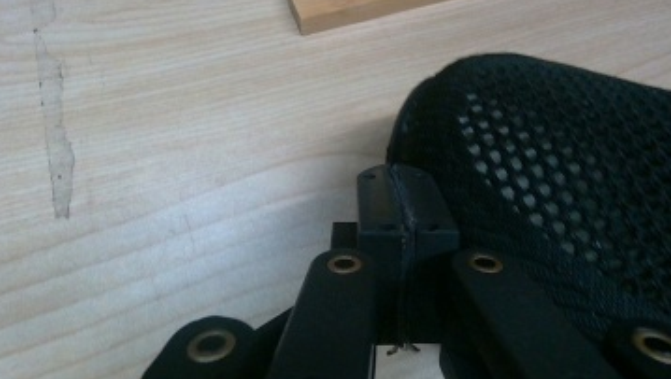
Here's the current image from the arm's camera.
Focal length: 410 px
Prompt: Does the camera see the spot at x=369, y=217 from a shorter distance than the spot at x=339, y=148?
Response: yep

Prompt: Camera-to-spot at x=10, y=168 range? Use a full sentence.
Response: The spot at x=10, y=168 appears at a camera distance of 151 millimetres.

Prompt: For the spot at x=122, y=299 and the spot at x=301, y=142, whose distance to the camera is larger? Use a full sentence.
Response: Of the spot at x=122, y=299 and the spot at x=301, y=142, the camera is farther from the spot at x=301, y=142.

Prompt: the depth at the spot at x=371, y=129? Use a full sentence.
Response: The spot at x=371, y=129 sits 158 millimetres from the camera.

Prompt: Say the depth of the spot at x=32, y=191. Use a full sentence.
Response: In this image, the depth of the spot at x=32, y=191 is roughly 148 millimetres.

Prompt: Compute the norm of the vector from the spot at x=369, y=217 to the spot at x=301, y=142. Use a full sentence.
Response: The direct distance between the spot at x=369, y=217 and the spot at x=301, y=142 works out to 78 millimetres.

Prompt: What is the direct line distance between the spot at x=371, y=129 and the spot at x=32, y=191? Use a full sentence.
Response: The distance from the spot at x=371, y=129 to the spot at x=32, y=191 is 124 millimetres.

